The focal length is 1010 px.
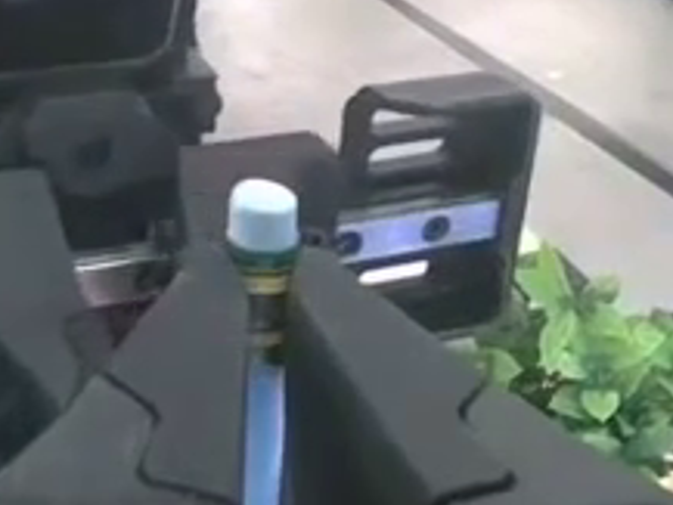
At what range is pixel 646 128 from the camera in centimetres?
288.6

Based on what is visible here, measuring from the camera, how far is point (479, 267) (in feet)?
0.785

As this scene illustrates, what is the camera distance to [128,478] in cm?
6.2

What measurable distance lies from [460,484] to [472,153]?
0.545 feet

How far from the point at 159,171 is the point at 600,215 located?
2402 mm

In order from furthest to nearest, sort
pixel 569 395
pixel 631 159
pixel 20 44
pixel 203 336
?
pixel 631 159, pixel 569 395, pixel 20 44, pixel 203 336

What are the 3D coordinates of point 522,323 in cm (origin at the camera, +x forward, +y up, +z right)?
(46.5, -3.0, 7.8)

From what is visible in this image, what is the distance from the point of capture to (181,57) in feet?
0.665

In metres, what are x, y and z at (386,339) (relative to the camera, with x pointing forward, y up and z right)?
(0.087, -0.007, 0.004)

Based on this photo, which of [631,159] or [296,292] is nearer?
[296,292]

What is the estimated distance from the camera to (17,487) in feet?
0.197

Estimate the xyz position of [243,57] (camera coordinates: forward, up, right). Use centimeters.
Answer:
(328.4, 64.5, -31.2)

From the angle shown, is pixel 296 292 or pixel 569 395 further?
pixel 569 395

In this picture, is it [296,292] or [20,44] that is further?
[20,44]

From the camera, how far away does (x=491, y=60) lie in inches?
131.92

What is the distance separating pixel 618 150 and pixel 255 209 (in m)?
2.797

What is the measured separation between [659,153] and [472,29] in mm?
1030

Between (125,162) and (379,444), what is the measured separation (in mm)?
138

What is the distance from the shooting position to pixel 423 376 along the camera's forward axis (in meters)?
0.080

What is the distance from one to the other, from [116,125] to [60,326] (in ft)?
0.159

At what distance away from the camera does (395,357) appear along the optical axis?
83 millimetres

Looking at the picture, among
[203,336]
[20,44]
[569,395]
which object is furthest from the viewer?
[569,395]

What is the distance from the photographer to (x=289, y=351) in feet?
0.308
